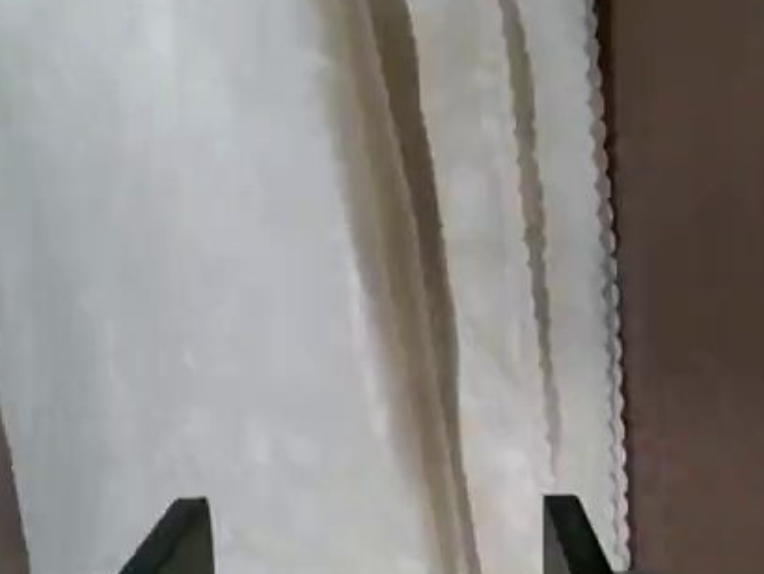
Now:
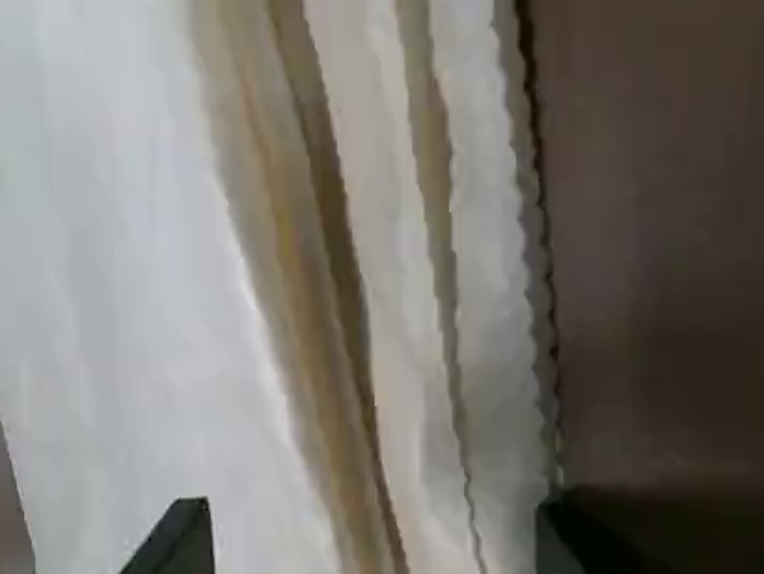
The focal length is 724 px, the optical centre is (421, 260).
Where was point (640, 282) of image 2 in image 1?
[689, 317]
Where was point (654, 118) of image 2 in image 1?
[707, 209]
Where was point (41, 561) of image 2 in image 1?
[21, 570]
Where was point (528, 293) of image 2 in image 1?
[601, 322]
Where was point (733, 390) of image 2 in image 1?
[753, 390]
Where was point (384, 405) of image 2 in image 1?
[465, 406]
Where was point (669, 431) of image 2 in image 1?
[705, 419]
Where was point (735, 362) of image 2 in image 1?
[755, 371]
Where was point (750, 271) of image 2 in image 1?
out of view
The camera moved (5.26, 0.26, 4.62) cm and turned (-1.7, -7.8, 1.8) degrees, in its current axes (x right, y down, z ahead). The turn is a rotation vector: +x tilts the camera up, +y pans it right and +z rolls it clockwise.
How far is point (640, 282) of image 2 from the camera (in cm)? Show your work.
Match in image 1: (689, 317)
Lens distortion: small
Corrected for the turn = (689, 317) rotated by (1.7, 7.8, -1.8) degrees = (809, 288)
Parallax in x = 809 − 640 = 169 px
Pixels from centre = 809 − 421 = 388 px
Depth = (focal length × move right − pixels from centre × move ahead) / parallax = (724 × 5.26 − 388 × 4.62) / 169 = (3808.24 − 1792.56) / 169 = 2015.68 / 169 = 11.9 cm
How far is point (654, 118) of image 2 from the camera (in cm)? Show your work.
Match in image 1: (707, 209)
Lens distortion: small
Corrected for the turn = (707, 209) rotated by (1.7, 7.8, -1.8) degrees = (827, 172)
Parallax in x = 827 − 654 = 173 px
Pixels from centre = 827 − 421 = 406 px
Depth = (focal length × move right − pixels from centre × move ahead) / parallax = (724 × 5.26 − 406 × 4.62) / 173 = (3808.24 − 1875.72) / 173 = 1932.52 / 173 = 11.2 cm
